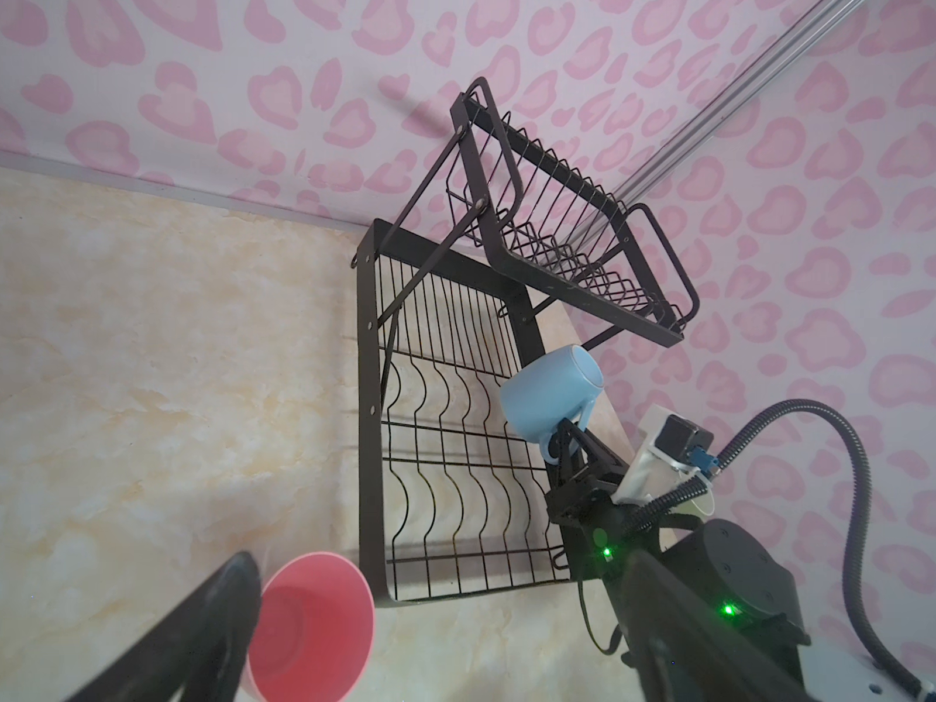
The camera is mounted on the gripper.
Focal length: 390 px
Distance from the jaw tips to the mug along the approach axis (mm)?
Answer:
311 millimeters.
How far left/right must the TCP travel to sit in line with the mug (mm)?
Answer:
Right by 115 millimeters.
